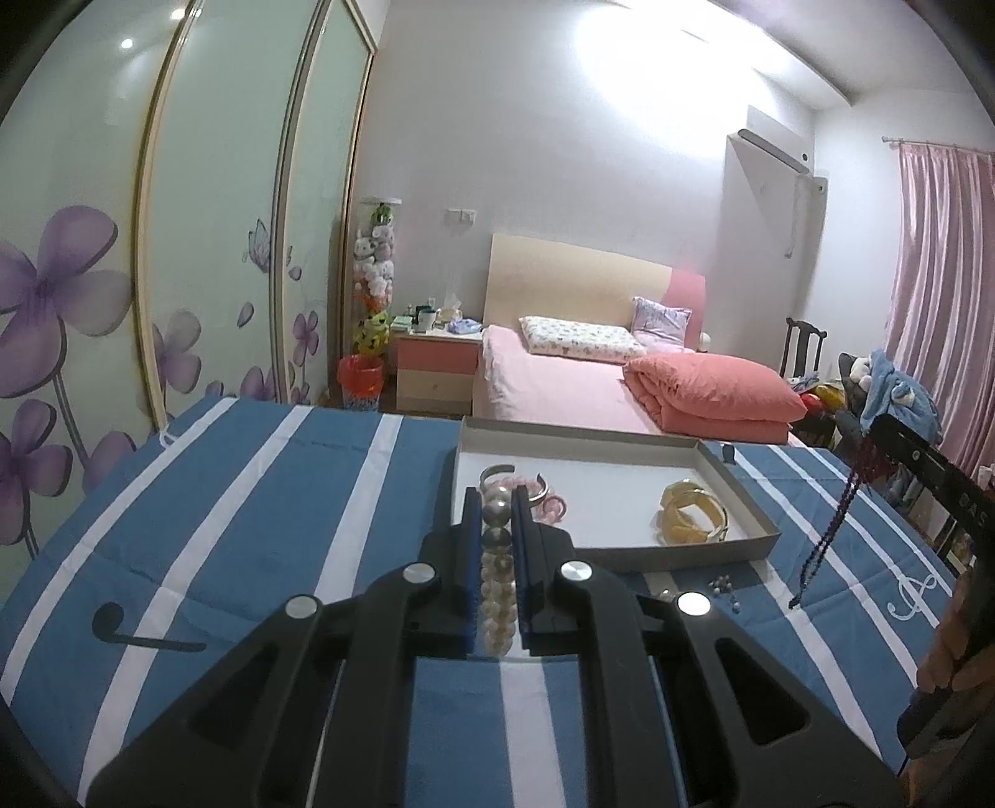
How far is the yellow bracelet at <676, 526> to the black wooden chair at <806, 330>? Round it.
I get 270 centimeters.
